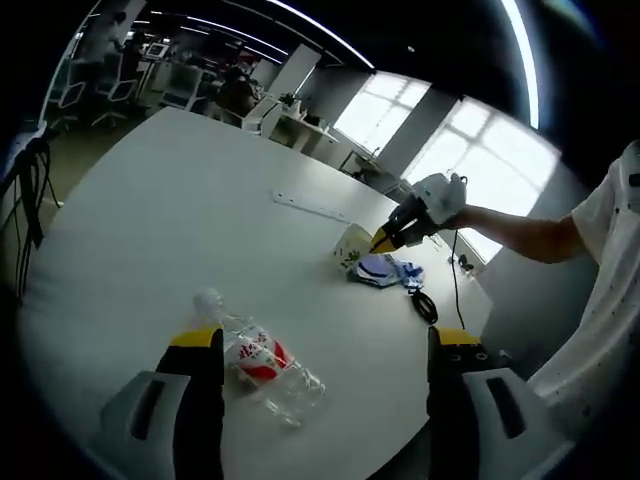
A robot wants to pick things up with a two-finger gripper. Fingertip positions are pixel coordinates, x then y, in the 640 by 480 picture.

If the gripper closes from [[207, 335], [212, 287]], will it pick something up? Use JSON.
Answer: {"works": true}

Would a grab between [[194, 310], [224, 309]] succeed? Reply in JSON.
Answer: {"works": true}

